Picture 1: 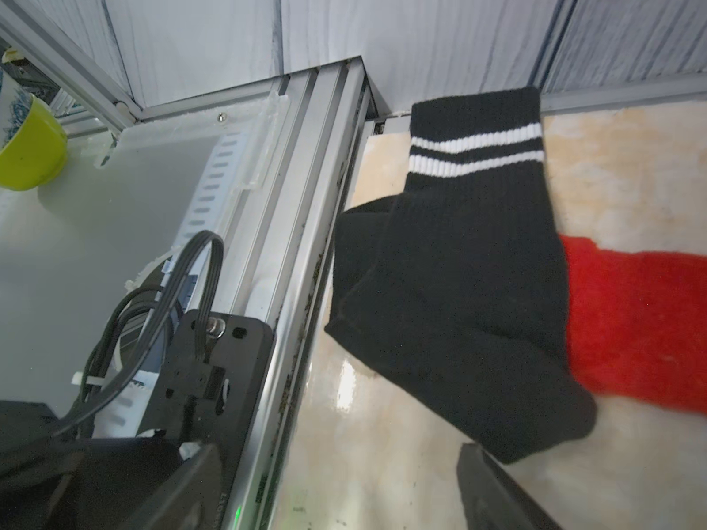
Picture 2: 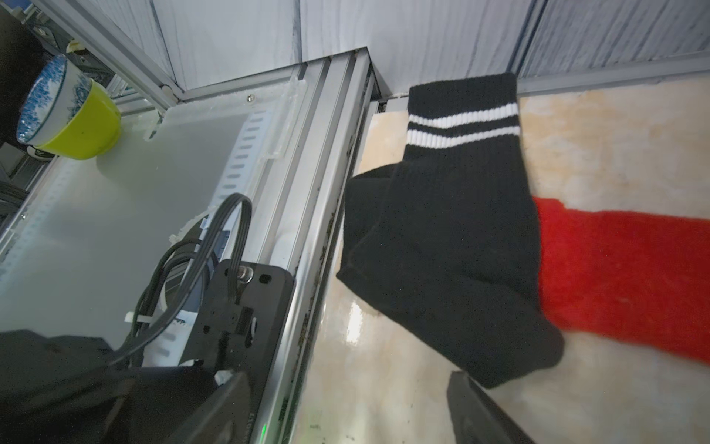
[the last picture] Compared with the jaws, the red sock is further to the right in the image.
